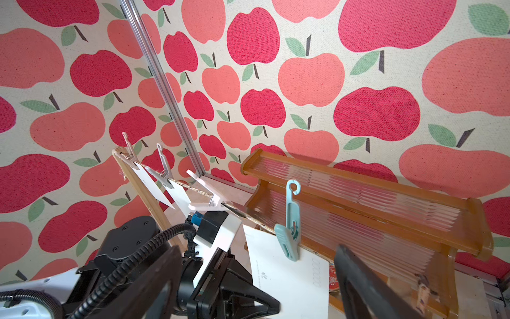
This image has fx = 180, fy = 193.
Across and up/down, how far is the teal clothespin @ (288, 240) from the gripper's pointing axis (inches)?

1.2 in to the right, 2.4 in down

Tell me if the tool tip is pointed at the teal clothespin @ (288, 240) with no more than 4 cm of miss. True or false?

False

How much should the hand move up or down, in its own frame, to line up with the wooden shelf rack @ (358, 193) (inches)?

6.5 in down

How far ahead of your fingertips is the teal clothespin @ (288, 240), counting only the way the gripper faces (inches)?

Approximately 2.3 in

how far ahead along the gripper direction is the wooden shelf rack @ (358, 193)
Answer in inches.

Approximately 10.3 in

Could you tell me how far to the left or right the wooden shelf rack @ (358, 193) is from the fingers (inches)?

9.0 in to the right

